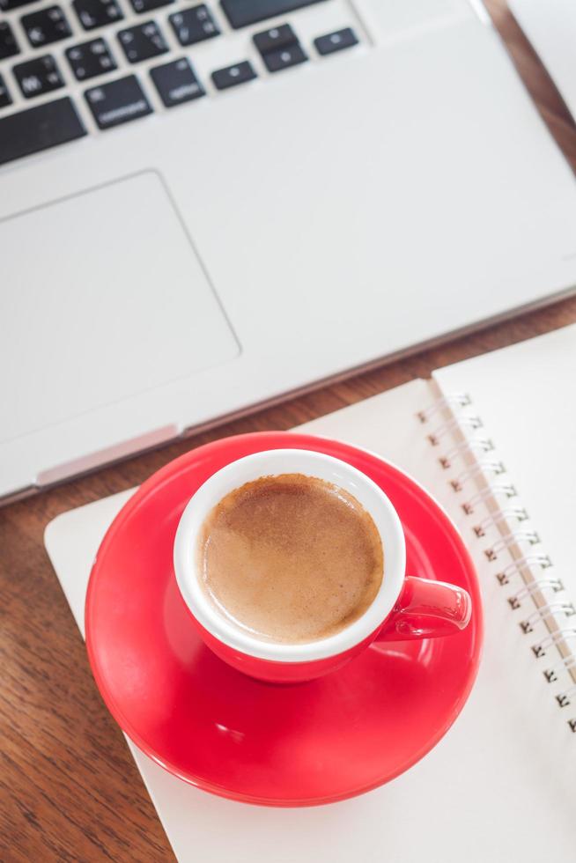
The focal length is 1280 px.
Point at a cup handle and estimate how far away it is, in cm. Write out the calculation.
Position in the image: (426, 611)
Endpoints: (376, 636), (469, 598)
Size in pixels = √((469 − 376)² + (636 − 598)²) = 100 px
Physical size ≈ 2.7 cm
Distance = focal length × physical size / size in pixels = 1280 × 2.7 / 100 = 34.6 cm
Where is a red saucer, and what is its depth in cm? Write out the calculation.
Position in the image: (240, 707)
Endpoints: (89, 605), (459, 711)
Size in pixels = √((459 − 89)² + (711 − 605)²) = 385 px
Physical size ≈ 11.1 cm
Distance = focal length × physical size / size in pixels = 1280 × 11.1 / 385 = 36.9 cm
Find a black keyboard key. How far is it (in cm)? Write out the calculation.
Position in the image: (118, 102)
Endpoints: (90, 107), (145, 97)
Size in pixels = √((145 − 90)² + (107 − 97)²) = 56 px
Physical size ≈ 1.9 cm
Distance = focal length × physical size / size in pixels = 1280 × 1.9 / 56 = 43.4 cm
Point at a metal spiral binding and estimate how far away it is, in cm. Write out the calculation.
Position in the image: (534, 590)
Endpoints: (508, 601), (559, 580)
Size in pixels = √((559 − 508)² + (601 − 580)²) = 55 px
Physical size ≈ 1.7 cm
Distance = focal length × physical size / size in pixels = 1280 × 1.7 / 55 = 39.6 cm
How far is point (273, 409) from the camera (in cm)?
42.2
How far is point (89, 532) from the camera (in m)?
0.40
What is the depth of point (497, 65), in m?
0.45
